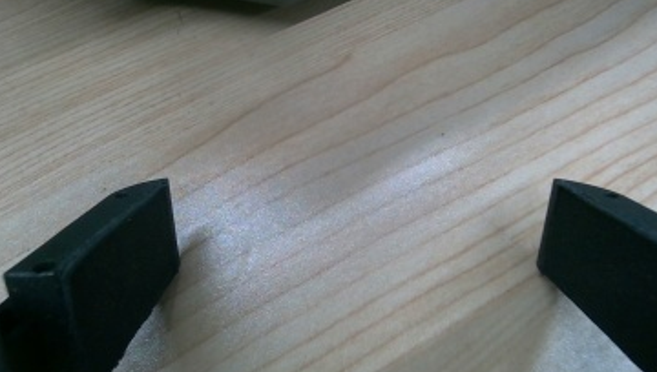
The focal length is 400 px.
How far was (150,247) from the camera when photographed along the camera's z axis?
8.0 cm

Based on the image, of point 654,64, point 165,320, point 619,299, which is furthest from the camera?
point 654,64

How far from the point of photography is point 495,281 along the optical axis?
111mm

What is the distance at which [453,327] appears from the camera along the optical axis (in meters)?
0.11

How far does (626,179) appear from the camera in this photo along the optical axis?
12.2 centimetres

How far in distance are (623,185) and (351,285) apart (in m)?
0.09

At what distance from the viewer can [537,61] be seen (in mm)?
143

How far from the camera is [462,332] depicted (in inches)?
4.18

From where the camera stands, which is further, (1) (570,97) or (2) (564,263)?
(1) (570,97)

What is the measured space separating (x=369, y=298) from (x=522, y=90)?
0.293ft

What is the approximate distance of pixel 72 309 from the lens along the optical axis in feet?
0.20

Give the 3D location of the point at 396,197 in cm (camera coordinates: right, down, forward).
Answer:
(2.1, 0.4, 12.1)

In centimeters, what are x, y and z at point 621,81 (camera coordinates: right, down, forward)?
(10.2, -3.7, 13.8)

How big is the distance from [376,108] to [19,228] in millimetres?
120

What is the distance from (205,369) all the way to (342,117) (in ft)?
0.28

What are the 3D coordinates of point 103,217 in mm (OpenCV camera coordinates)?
(-42, 6, 72)

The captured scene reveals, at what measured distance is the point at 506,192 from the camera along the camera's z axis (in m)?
0.12

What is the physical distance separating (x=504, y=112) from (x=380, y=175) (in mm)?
49

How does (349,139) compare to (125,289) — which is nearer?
(125,289)

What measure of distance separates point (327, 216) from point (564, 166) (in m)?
0.07

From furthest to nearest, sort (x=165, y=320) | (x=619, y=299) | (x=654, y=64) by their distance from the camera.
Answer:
(x=654, y=64)
(x=165, y=320)
(x=619, y=299)

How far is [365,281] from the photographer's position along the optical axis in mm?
112

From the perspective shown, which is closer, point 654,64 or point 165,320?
point 165,320
